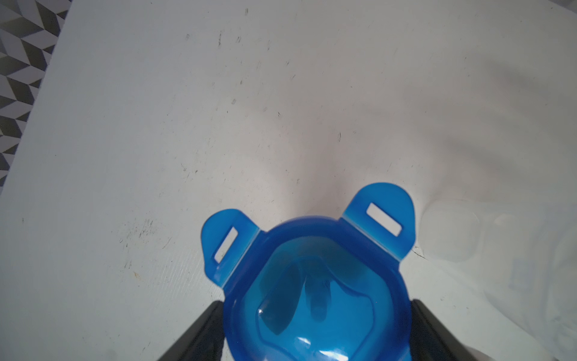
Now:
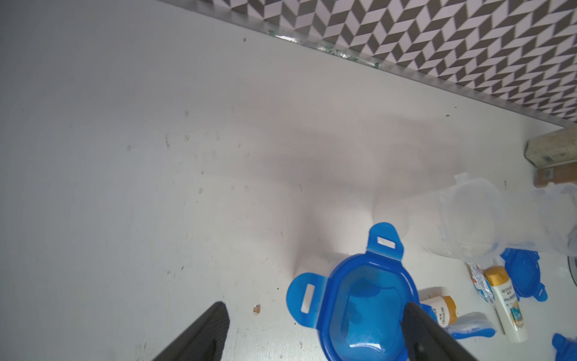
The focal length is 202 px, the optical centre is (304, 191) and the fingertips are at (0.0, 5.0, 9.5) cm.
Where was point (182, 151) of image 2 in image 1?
[230, 52]
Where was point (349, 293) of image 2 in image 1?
[288, 269]
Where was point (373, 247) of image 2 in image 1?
[357, 217]
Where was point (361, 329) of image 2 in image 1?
[298, 333]
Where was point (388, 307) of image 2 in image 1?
[349, 325]
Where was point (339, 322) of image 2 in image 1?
[260, 300]
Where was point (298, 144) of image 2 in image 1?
[358, 82]
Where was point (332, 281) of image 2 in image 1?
[263, 237]
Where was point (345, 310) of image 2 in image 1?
[275, 290]
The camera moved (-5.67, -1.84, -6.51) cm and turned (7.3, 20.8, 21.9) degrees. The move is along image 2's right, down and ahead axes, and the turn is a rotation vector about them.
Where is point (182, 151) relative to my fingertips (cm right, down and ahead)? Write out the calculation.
Match in image 1: (230, 52)
Lens distortion: small
With the camera's turn undone = (230, 52) rotated by (-7.3, -20.8, -21.9) degrees = (84, 113)
Parallax in x = 84 − 182 = -98 px
Pixels from centre = 84 − 304 = -220 px
Depth = (focal length × move right − pixels from centre × move ahead) ÷ parallax = (202 × (-5.67) − (-220) × (-6.51)) ÷ (-98) = (-1145.34 − 1432.2) ÷ (-98) = -2577.54 ÷ (-98) = 26.3 cm
Right of the camera ≈ -16.0 cm
Down from the camera ≈ -4.9 cm
Offset = (right, down, depth) − fingertips = (-16.0, -4.9, 26.3) − (0.0, 5.0, 9.5) = (-16.0, -9.9, 16.8) cm
Between the fingers? no
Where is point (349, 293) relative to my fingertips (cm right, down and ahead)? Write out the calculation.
Match in image 1: (288, 269)
Lens distortion: small
With the camera's turn undone = (288, 269) rotated by (-7.3, -20.8, -21.9) degrees = (249, 323)
Parallax in x = 249 − 349 = -100 px
Pixels from centre = 249 − 304 = -55 px
Depth = (focal length × move right − pixels from centre × move ahead) ÷ parallax = (202 × (-5.67) − (-55) × (-6.51)) ÷ (-100) = (-1145.34 − 358.05) ÷ (-100) = -1503.39 ÷ (-100) = 15.0 cm
Right of the camera ≈ 3.3 cm
Down from the camera ≈ 7.0 cm
Offset = (right, down, depth) − fingertips = (3.3, 7.0, 15.0) − (0.0, 5.0, 9.5) = (3.3, 2.0, 5.5) cm
Between the fingers? no
